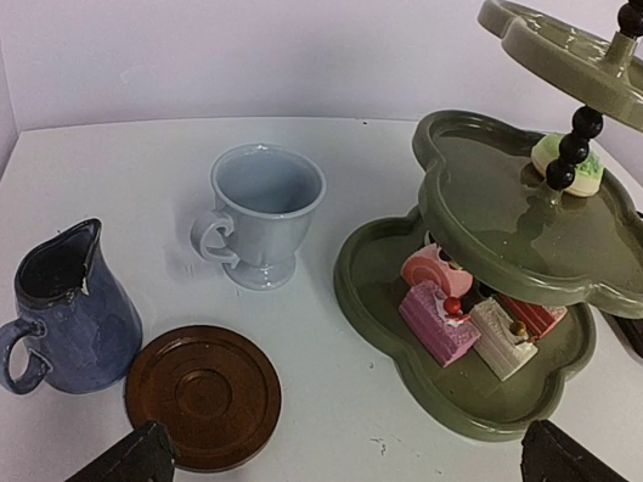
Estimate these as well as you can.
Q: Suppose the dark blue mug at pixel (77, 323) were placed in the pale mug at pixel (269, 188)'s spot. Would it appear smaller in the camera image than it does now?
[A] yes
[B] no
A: [A]
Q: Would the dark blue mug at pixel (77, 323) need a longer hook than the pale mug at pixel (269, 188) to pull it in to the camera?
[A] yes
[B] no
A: [B]
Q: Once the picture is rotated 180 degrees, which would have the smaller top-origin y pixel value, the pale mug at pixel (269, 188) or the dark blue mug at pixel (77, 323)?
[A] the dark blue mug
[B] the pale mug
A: [A]
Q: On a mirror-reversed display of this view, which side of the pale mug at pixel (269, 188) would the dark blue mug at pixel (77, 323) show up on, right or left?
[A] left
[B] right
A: [B]
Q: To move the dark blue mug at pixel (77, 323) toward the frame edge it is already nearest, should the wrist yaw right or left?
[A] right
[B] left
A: [A]
